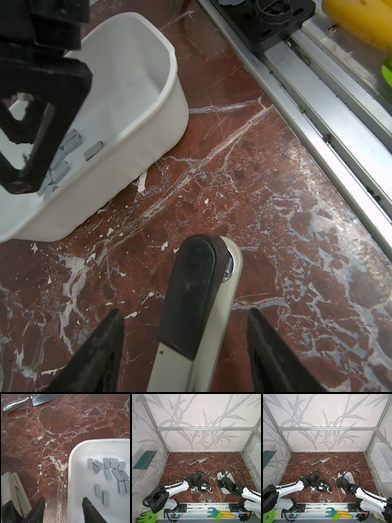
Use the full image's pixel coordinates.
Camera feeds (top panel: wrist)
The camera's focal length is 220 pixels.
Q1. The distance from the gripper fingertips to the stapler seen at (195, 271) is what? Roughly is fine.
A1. 4 centimeters

